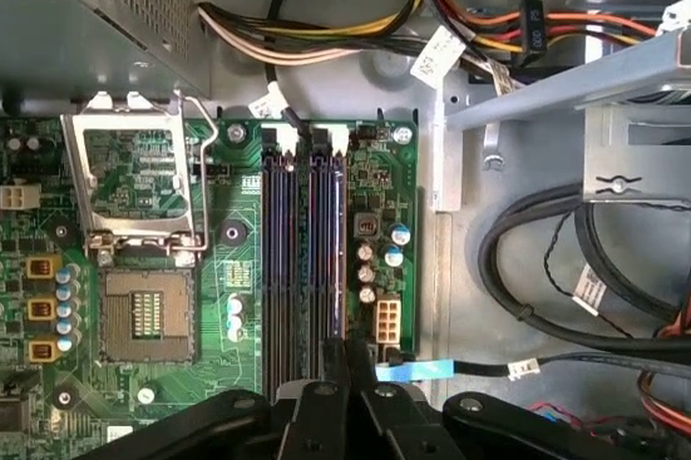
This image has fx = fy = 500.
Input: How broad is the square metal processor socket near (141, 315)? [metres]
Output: roughly 0.039 m
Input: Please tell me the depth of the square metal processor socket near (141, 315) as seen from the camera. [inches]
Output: Roughly 8.5 in from the viewpoint.
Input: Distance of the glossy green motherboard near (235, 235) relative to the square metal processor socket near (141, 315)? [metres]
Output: Around 0.055 m, point to point.
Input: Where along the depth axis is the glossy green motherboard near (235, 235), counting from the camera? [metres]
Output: Somewhere near 0.216 m.
